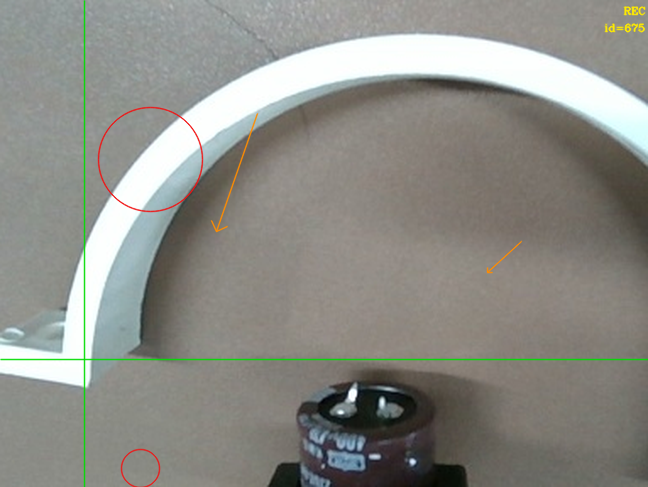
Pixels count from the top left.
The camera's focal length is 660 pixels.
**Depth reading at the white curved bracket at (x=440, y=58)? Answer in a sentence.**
Measured from the camera, the white curved bracket at (x=440, y=58) is 4.8 inches away.

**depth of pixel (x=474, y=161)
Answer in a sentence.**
Pixel (x=474, y=161) appears at a camera distance of 5.8 inches.

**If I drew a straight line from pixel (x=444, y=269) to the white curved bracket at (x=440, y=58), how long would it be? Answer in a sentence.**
The distance from pixel (x=444, y=269) to the white curved bracket at (x=440, y=58) is 2.1 inches.

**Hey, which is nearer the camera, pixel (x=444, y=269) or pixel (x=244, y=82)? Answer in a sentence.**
In the comparison between pixel (x=444, y=269) and pixel (x=244, y=82), the closer to the camera is pixel (x=244, y=82).

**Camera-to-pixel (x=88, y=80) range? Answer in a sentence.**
The distance between the lens and pixel (x=88, y=80) is 6.5 inches.

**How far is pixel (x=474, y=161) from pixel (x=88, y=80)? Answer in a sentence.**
The distance of pixel (x=474, y=161) from pixel (x=88, y=80) is about 3.7 inches.

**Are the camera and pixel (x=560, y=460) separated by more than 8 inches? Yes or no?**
No.

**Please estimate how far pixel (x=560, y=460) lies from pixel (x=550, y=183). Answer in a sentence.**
A string stretched from pixel (x=560, y=460) to pixel (x=550, y=183) would measure 2.8 inches.

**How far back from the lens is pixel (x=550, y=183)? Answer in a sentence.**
Pixel (x=550, y=183) is at a depth of 5.6 inches.

